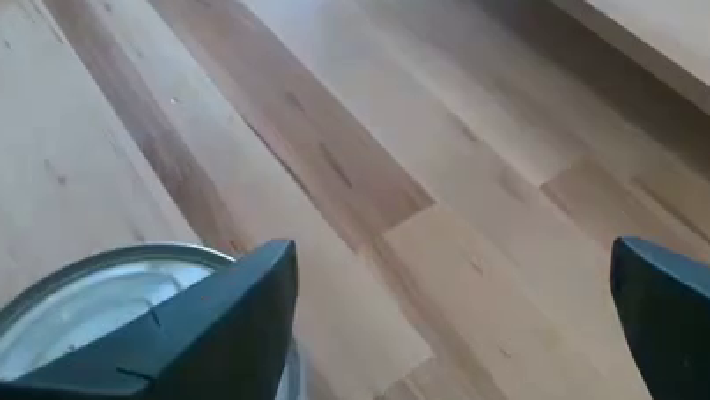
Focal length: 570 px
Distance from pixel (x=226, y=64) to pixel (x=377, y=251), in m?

About 0.125 meters

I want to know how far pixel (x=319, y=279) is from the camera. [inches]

About 8.4 inches

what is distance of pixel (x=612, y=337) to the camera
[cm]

About 20.7 centimeters

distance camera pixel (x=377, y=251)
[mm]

About 221 millimeters

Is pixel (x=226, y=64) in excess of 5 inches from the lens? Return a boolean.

True

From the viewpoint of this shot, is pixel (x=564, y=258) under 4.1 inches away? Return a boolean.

False

